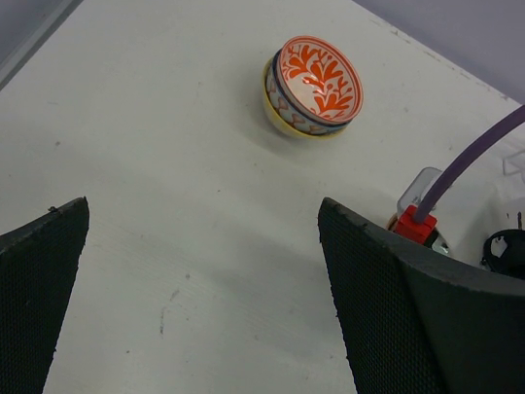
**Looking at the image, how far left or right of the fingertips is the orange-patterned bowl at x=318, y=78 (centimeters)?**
13.5 cm to the right.

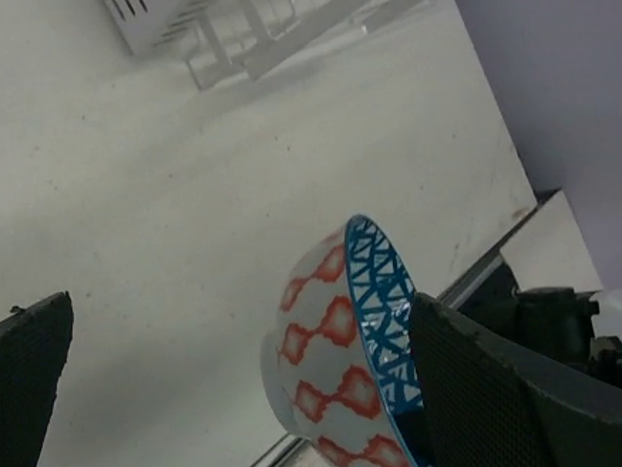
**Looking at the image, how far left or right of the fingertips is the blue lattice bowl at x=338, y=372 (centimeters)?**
3.3 cm to the right.

